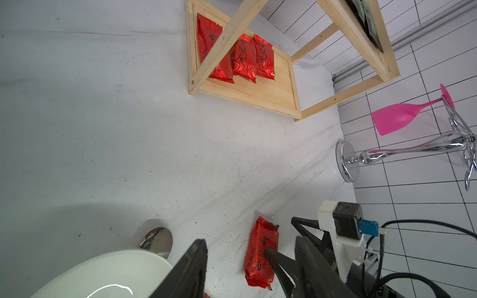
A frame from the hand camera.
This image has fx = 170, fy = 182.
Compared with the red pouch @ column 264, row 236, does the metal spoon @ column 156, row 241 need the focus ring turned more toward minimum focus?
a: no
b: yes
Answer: b
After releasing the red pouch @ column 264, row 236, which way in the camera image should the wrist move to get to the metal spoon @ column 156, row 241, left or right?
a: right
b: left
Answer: b
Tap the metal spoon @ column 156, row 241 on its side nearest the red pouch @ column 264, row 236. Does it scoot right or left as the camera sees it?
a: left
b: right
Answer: a
